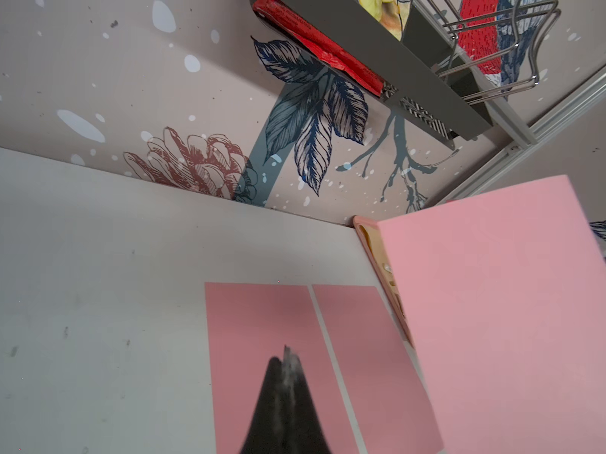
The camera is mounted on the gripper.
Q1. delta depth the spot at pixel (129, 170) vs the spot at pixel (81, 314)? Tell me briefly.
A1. That's about 164mm.

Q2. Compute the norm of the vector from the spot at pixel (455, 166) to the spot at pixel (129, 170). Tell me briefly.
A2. Approximately 850mm.

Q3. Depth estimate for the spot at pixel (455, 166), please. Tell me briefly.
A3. 798mm from the camera.

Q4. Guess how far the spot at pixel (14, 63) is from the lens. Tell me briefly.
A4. Maybe 292mm.

